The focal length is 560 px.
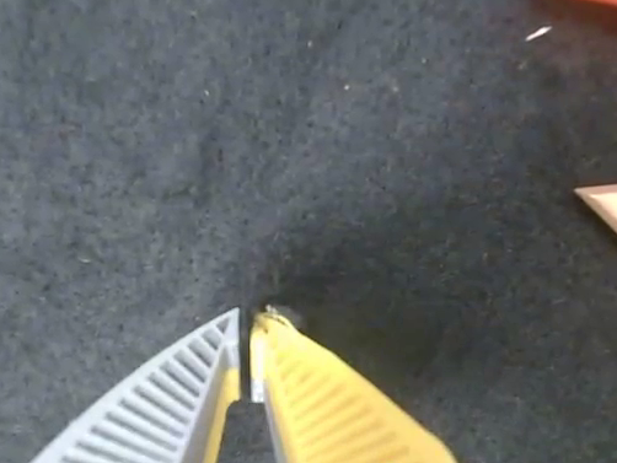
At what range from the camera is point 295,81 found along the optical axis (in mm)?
112

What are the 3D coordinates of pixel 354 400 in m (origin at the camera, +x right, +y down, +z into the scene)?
(0.008, 0.029, 0.096)

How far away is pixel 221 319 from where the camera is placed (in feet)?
0.40

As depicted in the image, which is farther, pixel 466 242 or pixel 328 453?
pixel 466 242

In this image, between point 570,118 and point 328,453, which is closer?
point 328,453

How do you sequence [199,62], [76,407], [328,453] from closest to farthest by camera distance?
[328,453] < [199,62] < [76,407]

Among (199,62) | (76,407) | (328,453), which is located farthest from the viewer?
(76,407)

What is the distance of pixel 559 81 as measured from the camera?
0.12 metres

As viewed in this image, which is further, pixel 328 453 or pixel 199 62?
pixel 199 62

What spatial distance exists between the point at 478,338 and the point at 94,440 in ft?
0.28

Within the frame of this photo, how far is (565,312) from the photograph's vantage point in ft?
0.43

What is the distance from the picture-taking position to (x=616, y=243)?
4.97 inches

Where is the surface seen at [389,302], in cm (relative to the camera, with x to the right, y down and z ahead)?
(1.8, 1.6, 12.7)

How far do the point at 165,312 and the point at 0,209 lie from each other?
0.04 metres

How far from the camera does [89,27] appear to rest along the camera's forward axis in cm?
10.7

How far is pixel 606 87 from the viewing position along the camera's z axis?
0.382 feet

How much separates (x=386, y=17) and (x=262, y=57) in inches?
0.98

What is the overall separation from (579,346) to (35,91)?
0.431 feet

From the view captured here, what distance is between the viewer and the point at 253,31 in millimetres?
109

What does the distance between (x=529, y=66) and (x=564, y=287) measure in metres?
0.05

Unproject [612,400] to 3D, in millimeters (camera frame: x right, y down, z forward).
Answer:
(73, 41, 138)

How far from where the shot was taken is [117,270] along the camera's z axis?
121 mm
